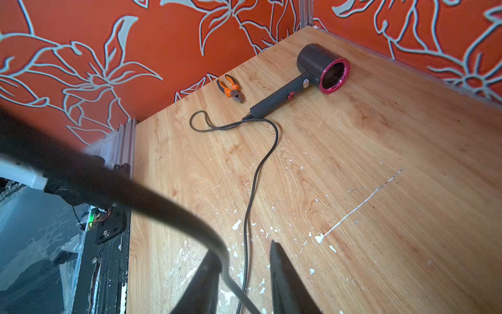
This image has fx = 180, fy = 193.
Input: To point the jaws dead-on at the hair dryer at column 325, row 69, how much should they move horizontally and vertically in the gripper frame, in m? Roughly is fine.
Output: Move the gripper 0.17 meters to the right and 0.07 meters up.
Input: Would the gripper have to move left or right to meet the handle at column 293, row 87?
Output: That's right.
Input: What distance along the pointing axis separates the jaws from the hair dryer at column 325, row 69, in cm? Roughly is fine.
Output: About 35 centimeters, forward only.
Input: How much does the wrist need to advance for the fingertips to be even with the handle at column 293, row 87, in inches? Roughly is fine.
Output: It's 15 inches.
